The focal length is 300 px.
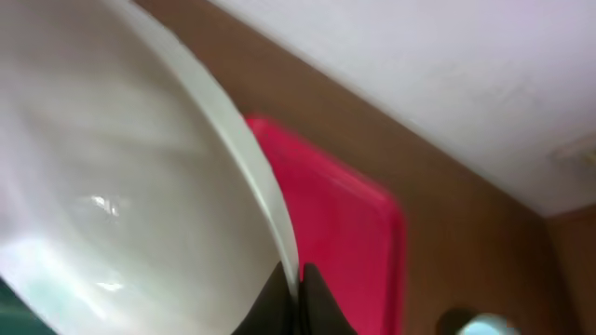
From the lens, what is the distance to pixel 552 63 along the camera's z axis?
0.488 meters

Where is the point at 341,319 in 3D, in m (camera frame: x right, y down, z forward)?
(0.009, 0.031, 0.060)

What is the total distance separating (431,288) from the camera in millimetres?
461

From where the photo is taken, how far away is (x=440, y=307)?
451 millimetres

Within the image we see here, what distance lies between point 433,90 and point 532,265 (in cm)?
44.5

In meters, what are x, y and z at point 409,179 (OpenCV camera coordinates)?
(0.214, 0.024, 0.566)

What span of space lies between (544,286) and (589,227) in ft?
0.672

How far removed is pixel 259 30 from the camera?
0.545 metres

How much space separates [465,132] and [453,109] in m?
0.072

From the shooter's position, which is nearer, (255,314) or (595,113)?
(255,314)

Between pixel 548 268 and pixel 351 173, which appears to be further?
pixel 548 268

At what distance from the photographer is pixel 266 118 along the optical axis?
1.493 ft

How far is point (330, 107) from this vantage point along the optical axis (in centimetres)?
54.7

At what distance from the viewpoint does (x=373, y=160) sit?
1.764ft

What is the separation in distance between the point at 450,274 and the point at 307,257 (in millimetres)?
279

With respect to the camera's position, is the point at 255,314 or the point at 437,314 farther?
the point at 437,314

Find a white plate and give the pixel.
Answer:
(121, 214)

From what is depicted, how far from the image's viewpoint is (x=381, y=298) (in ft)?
1.322
